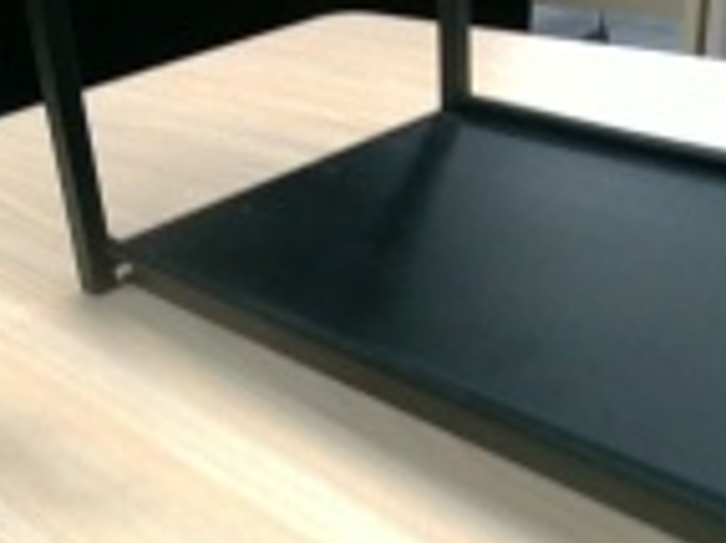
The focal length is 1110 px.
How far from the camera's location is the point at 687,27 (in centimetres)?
197.8

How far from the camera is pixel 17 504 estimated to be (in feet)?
1.065

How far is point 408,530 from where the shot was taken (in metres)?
0.316

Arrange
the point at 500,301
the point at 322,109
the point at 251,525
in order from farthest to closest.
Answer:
the point at 322,109 > the point at 500,301 > the point at 251,525

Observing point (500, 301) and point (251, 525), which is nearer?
point (251, 525)

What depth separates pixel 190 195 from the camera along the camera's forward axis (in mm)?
541

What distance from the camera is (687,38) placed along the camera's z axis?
1984 millimetres

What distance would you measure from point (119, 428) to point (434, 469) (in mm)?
105

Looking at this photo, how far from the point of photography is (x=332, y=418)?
0.369 m

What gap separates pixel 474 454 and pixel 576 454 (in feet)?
0.107

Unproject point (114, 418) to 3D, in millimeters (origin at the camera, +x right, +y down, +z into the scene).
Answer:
(-86, 50, 369)

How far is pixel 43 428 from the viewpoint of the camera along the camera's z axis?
1.192 feet

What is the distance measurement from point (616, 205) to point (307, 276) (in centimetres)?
14.0

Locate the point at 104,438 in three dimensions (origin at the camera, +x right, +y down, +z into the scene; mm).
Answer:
(-87, 56, 359)

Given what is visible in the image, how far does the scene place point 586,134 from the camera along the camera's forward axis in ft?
1.803

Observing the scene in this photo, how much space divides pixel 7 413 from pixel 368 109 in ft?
1.108

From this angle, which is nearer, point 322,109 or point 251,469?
point 251,469

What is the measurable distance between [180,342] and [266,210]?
0.328 feet

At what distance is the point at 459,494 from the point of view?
33.0 cm

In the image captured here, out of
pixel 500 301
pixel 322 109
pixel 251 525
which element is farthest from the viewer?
pixel 322 109

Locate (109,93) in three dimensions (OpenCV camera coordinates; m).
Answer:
(-0.170, -0.118, 0.721)

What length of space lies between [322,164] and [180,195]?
0.071 m
